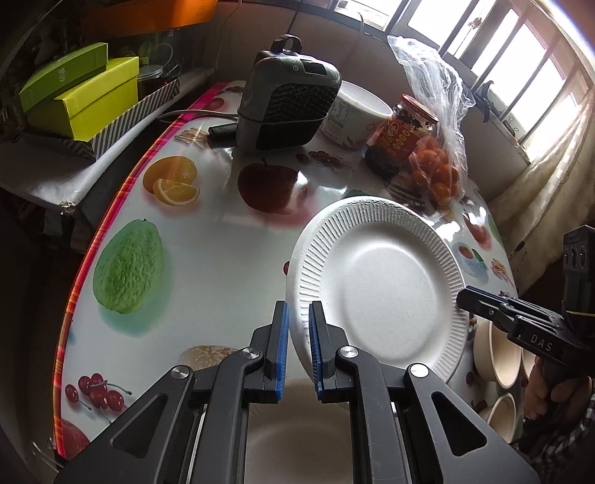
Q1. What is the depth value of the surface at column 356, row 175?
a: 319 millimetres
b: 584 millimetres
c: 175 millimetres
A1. a

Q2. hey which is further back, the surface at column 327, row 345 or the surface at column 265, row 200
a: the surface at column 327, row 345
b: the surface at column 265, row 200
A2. b

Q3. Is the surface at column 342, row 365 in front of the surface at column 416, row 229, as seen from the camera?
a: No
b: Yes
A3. b

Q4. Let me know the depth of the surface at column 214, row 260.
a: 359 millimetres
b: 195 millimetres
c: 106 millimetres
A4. b

